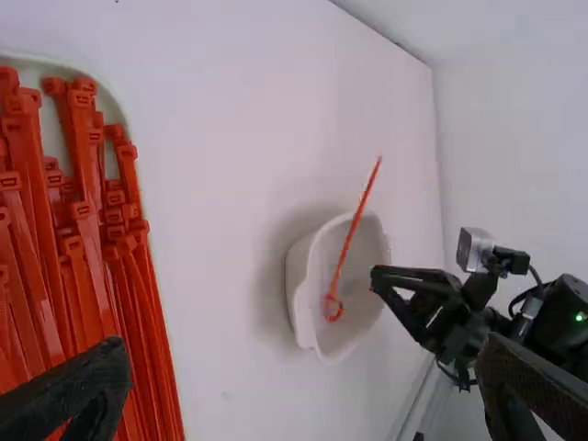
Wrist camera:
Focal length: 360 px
<question>From the camera's point of view, is the spot at <251, 29> or the spot at <471, 154> farther away?</question>
<answer>spot at <471, 154></answer>
<question>How far is it from the spot at <110, 107> over to the spot at <281, 333>? In cm, please.</question>
<answer>25.1</answer>
<question>What's the range from the camera to the spot at <524, 288>? In cm, please.</question>
<answer>90.2</answer>
<question>How far back from the lens is the spot at <435, 117>? In cm, please.</question>
<answer>92.4</answer>
<question>Ranking the spot at <13, 317> and the spot at <281, 333> by distance from the camera, which comes out farther?</question>
<answer>spot at <281, 333></answer>
<question>i need the depth for the spot at <110, 107>
In cm, please.</question>
<answer>20.5</answer>
<question>how far is the spot at <13, 317> from the spot at <471, 154> in real life
In cm, please.</question>
<answer>96.9</answer>
